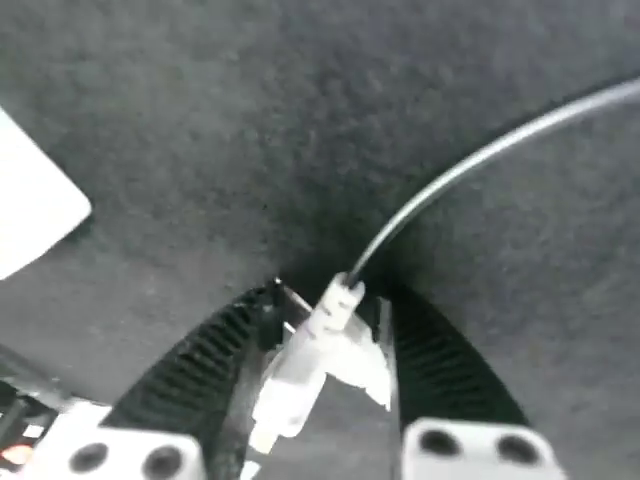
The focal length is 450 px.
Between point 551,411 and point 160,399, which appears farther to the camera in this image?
point 551,411

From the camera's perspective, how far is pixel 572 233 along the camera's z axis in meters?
0.091

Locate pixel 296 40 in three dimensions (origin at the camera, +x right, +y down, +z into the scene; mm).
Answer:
(-3, -31, 74)

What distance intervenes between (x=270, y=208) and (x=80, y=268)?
0.077m

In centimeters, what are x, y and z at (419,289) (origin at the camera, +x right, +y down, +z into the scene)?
(2.6, 1.4, 11.4)

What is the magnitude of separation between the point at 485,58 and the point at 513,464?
64mm

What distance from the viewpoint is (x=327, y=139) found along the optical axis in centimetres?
8.7

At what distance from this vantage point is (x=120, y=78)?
3.45 inches

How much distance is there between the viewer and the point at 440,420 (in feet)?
0.268

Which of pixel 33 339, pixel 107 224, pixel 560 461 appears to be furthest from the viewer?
pixel 33 339

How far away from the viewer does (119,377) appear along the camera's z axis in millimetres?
209

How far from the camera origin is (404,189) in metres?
0.092

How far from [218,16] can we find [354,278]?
0.062 metres

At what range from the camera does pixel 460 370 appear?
93mm

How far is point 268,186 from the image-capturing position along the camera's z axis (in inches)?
3.92

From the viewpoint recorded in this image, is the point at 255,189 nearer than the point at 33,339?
Yes

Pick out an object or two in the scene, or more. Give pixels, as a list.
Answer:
- white block (30, 210)
- small white plug (315, 350)
